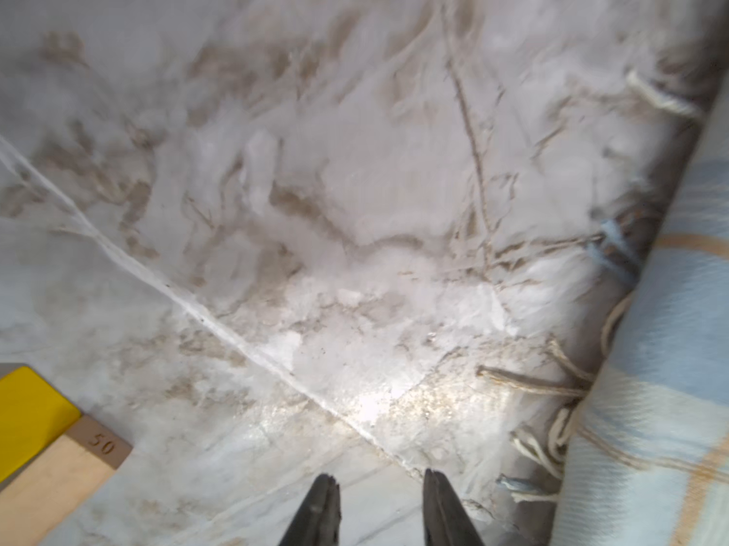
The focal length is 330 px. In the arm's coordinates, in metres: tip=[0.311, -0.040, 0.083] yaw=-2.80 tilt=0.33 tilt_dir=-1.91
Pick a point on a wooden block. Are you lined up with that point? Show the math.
Wooden block: pixel (66, 473)
Going straight down, the gripper lands at: (355, 383)
Error right in the picture ≈ -0.120 m
Error up in the picture ≈ -0.020 m
Picture right, in the arm's axes = (cos(yaw), sin(yaw)) = (cos(-2.80), sin(-2.80)) = (-0.942, -0.335)
Picture up, in the arm's axes = (-sin(yaw), cos(yaw)) = (0.335, -0.942)
Move = error right · picture right + error up · picture up = -0.120 · (-0.942, -0.335) + (-0.020) · (0.335, -0.942) = (0.106, 0.059) m
Goal = tip + move = (0.311, -0.040) + (0.106, 0.059) = (0.417, 0.019) m
Length of the move = √(0.106² + 0.059²) = 0.121 m
Lined up (within 0.02 m)? 0.121 ≥ 0.02, so no
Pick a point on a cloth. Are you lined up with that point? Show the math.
Cloth: pixel (709, 488)
Going straight down, the gripper lands at: (355, 383)
Error right in the picture ≈ 0.160 m
Error up in the picture ≈ -0.043 m
Picture right, in the arm's axes = (cos(yaw), sin(yaw)) = (cos(-2.80), sin(-2.80)) = (-0.942, -0.335)
Picture up, in the arm's axes = (-sin(yaw), cos(yaw)) = (0.335, -0.942)
Move = error right · picture right + error up · picture up = 0.160 · (-0.942, -0.335) + (-0.043) · (0.335, -0.942) = (-0.165, -0.013) m
Goal = tip + move = (0.311, -0.040) + (-0.165, -0.013) = (0.146, -0.053) m
Length of the move = √((-0.165)² + (-0.013)²) = 0.166 m
Lined up (within 0.02 m)? 0.166 ≥ 0.02, so no
